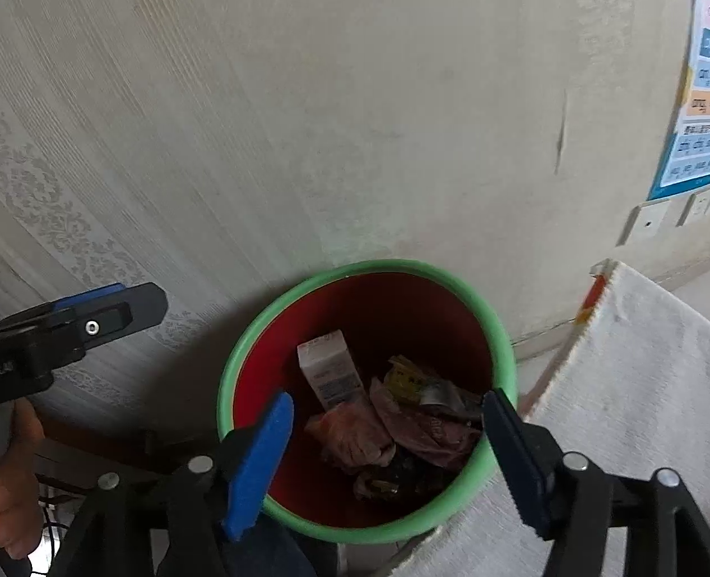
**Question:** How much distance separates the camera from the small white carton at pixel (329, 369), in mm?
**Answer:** About 342 mm

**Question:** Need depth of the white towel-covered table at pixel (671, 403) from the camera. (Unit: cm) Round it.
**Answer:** About 18 cm

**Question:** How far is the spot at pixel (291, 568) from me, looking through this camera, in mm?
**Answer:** About 195 mm

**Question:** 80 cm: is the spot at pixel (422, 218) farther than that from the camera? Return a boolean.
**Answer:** False

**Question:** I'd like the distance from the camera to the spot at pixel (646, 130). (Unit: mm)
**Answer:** About 261 mm

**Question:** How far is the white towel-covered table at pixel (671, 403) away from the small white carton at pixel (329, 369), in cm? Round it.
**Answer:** About 33 cm

